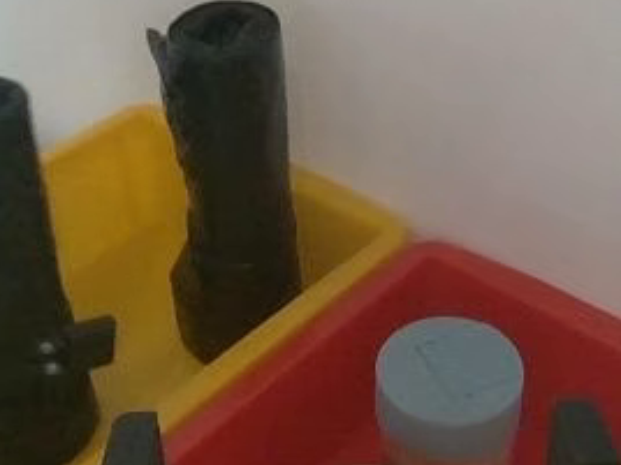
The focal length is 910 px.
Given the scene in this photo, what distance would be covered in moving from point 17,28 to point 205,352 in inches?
10.28

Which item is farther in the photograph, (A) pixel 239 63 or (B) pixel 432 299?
(B) pixel 432 299

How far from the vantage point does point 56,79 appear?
1.811ft

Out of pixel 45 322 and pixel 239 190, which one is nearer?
pixel 45 322

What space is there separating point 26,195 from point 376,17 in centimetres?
14.9

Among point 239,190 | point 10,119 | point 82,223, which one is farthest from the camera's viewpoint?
point 82,223

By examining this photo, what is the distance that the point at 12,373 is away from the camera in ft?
1.035

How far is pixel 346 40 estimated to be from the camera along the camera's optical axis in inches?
14.73

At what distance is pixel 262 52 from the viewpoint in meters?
0.328

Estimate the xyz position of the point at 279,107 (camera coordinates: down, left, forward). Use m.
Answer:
(-0.047, 0.012, 0.345)

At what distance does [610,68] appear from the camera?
0.971ft

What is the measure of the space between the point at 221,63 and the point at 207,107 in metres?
0.018

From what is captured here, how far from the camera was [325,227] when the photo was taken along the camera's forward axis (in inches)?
16.26

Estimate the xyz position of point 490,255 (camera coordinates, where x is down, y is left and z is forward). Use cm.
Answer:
(1.0, -7.4, 37.6)

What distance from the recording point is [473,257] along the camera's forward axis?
373 millimetres

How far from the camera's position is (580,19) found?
295 mm

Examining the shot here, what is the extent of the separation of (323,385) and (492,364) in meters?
0.075

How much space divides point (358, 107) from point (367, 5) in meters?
0.047

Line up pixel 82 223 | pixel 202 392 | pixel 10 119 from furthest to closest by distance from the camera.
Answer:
pixel 82 223, pixel 202 392, pixel 10 119

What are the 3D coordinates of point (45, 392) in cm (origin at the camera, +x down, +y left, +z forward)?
(5.9, 9.7, 33.3)

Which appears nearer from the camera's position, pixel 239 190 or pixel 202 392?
pixel 202 392

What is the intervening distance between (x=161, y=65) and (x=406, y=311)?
0.454ft

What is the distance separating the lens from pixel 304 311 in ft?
1.152
